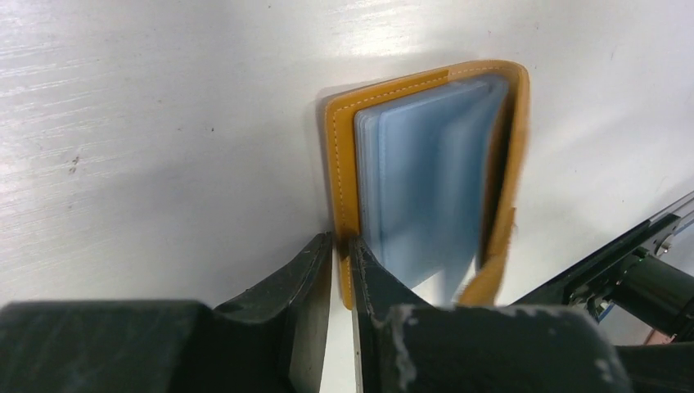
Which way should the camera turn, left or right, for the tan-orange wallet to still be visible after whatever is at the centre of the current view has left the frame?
right
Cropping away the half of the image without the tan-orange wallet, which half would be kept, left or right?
right
